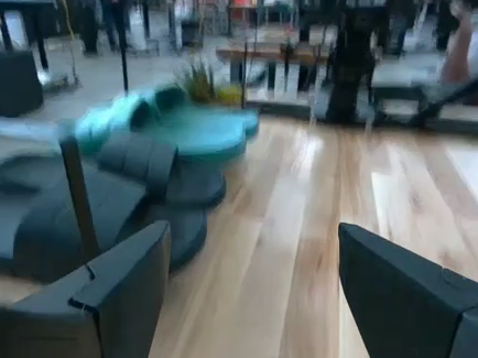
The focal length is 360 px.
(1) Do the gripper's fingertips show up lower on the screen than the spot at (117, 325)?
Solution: no
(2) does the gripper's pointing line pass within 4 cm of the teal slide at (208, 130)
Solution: no
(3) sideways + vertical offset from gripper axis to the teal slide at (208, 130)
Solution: 3.7 cm to the left, then 4.8 cm down
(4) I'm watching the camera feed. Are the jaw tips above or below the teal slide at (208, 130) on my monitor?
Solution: below
